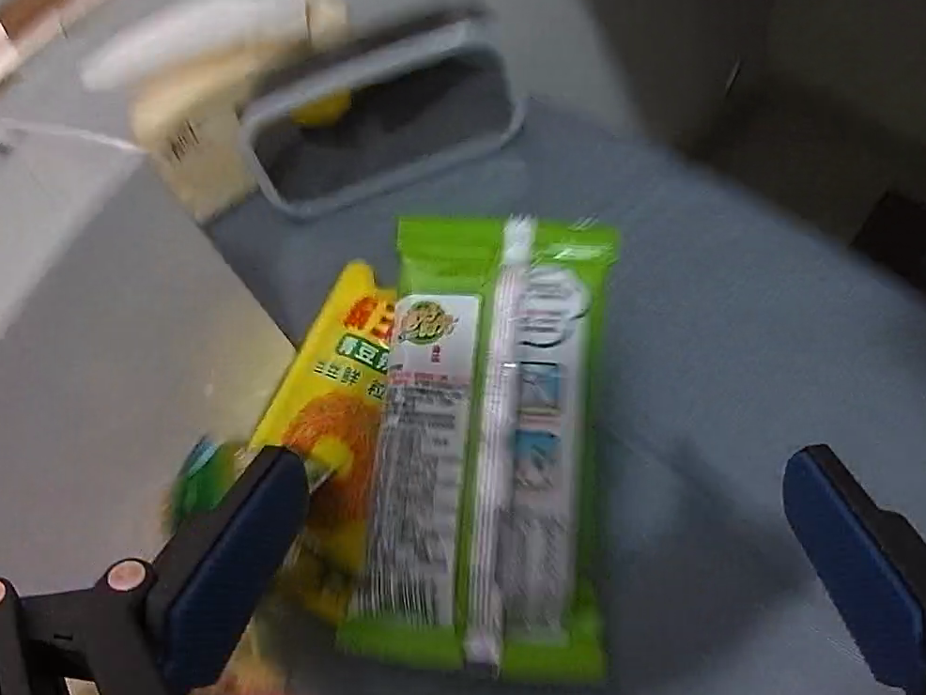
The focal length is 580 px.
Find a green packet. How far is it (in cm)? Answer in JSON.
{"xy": [479, 576], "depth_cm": 15.1}
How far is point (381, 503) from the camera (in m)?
0.162
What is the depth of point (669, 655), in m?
0.144
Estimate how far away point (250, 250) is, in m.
0.273
